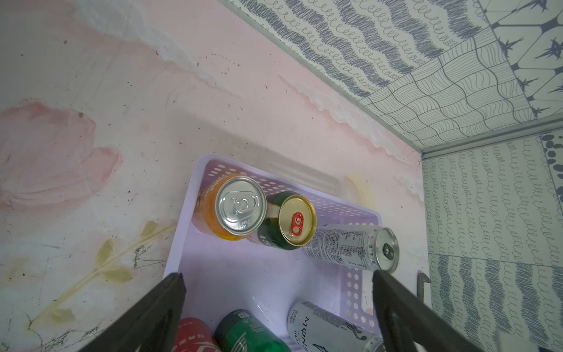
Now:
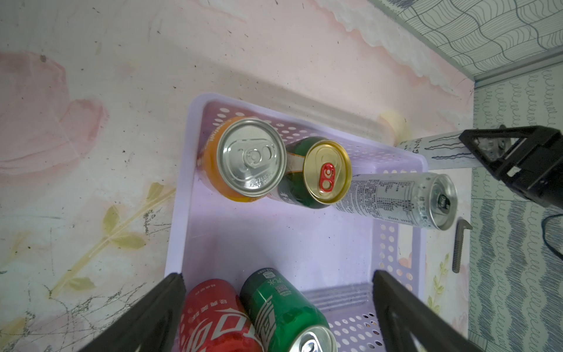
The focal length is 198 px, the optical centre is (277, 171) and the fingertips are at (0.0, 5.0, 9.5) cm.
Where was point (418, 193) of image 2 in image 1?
[368, 241]
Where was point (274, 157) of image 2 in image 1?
[257, 206]
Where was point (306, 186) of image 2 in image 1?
[280, 230]
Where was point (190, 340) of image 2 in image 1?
out of view
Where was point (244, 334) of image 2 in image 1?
out of view
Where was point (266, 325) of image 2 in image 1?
out of view
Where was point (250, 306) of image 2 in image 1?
[223, 345]
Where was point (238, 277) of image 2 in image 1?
[214, 318]
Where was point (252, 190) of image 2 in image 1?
[238, 230]
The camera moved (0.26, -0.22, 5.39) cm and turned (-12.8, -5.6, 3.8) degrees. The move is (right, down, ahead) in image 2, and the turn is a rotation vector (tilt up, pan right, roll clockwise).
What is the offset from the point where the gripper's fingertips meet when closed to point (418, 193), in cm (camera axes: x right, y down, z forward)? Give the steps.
In image 1: (368, 241)
Lens distortion: small
Without the rotation = (368, 241) rotated by (12.8, 5.6, -3.8) degrees = (390, 190)
Shift in x = 390 - 418 = -28 px
Pixels from centre = 390 - 277 = 113 px
Depth = (focal length · move right - pixels from centre · move ahead) / shift = (198 · 0.26 - 113 · 5.39) / (-28) = (51.48 - 609.07) / (-28) = -557.59 / (-28) = 19.9 cm
Right of the camera = (x - centre x) · depth / focal length = (418 - 277) · 19.9 / 198 = 14.2 cm
Down from the camera = (y - centre y) · depth / focal length = (193 - 171) · 19.9 / 198 = 2.2 cm
Offset = (right, down, depth) - fingertips = (14.2, 2.2, 19.9) - (0.0, 5.0, 9.5) = (14.2, -2.8, 10.4) cm
Between the fingers? no
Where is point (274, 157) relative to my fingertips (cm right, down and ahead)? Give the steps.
In image 1: (257, 206)
Lens distortion: small
Without the rotation = (257, 206) rotated by (12.8, 5.6, -3.8) degrees = (277, 162)
Shift in y = 162 - 157 = 5 px, too small to triangulate
Estimated depth ≈ 15.6 cm
Right of the camera = (x - centre x) · depth / focal length = (274 - 277) · 15.6 / 198 = -0.2 cm
Down from the camera = (y - centre y) · depth / focal length = (157 - 171) · 15.6 / 198 = -1.1 cm
Offset = (right, down, depth) - fingertips = (-0.2, -1.1, 15.6) - (0.0, 5.0, 9.5) = (-0.2, -6.1, 6.1) cm
Between the fingers? no
